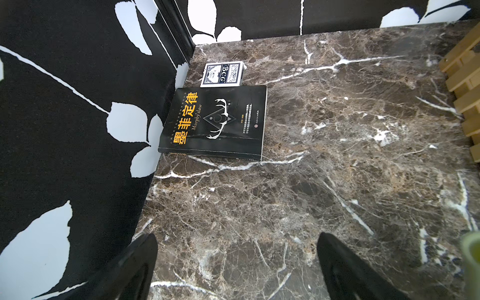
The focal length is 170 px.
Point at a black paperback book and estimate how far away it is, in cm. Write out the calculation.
Position in the image: (215, 119)
Edge pixels: (210, 155), (215, 87)
Size in pixels = sqrt((215 - 210)^2 + (155 - 87)^2) = 68 px
Physical size ≈ 14.3 cm
Distance from the camera = focal length * physical size / size in pixels = 170 * 14.3 / 68 = 35.8 cm
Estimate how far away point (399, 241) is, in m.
0.217
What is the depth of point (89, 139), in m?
0.257
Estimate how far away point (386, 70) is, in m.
0.313
